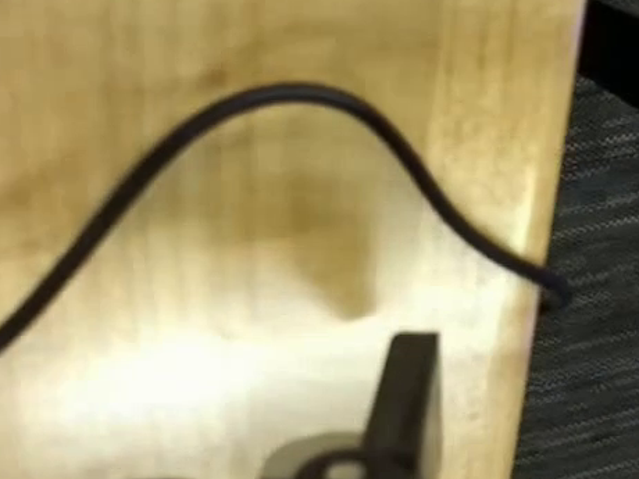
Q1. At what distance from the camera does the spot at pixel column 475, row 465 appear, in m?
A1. 0.192 meters

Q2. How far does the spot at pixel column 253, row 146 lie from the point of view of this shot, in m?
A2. 0.162 meters

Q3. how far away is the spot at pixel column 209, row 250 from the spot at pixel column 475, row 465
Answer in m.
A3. 0.067 meters

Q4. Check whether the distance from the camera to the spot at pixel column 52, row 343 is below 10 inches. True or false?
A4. true

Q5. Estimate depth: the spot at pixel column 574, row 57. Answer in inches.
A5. 6.5 inches

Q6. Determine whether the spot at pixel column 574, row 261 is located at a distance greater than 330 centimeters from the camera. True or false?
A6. false

